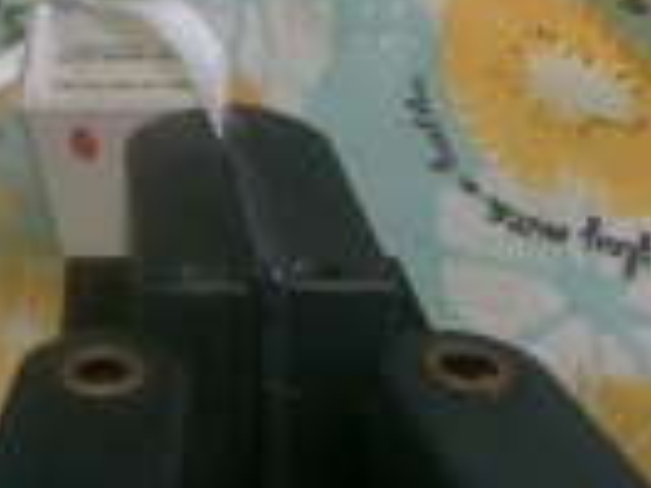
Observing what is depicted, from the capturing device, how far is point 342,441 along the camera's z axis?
0.08 meters

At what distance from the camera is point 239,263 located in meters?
0.09

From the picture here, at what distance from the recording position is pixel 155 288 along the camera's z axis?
8.0 cm

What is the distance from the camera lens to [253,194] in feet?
0.31

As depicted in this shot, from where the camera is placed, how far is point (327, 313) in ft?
0.27

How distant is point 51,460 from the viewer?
62mm
